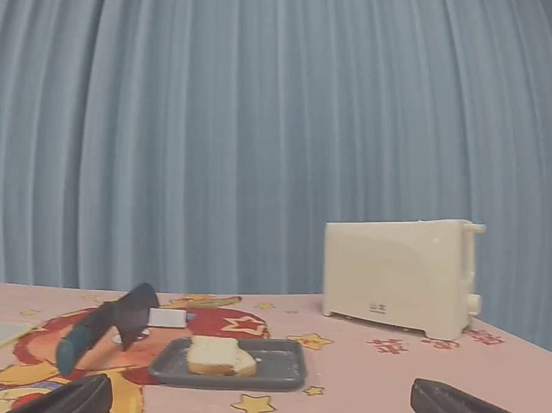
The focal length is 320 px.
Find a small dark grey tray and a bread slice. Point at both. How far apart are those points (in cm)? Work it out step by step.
Small dark grey tray: at (278, 358), depth ≈ 34.7 cm
Bread slice: at (212, 354), depth ≈ 30.2 cm
Offset across the image ≈ 7.1 cm
Depth offset = 34.7 − 30.2 = 4.5 cm
Distance = √(offset across the image² + depth offset²) = √(7.1² + 4.5²) = 8.4 cm
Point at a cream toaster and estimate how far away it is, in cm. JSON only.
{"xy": [389, 273], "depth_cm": 43.4}
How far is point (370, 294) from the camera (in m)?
0.456
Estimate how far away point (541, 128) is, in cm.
113.1
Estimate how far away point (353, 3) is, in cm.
116.5
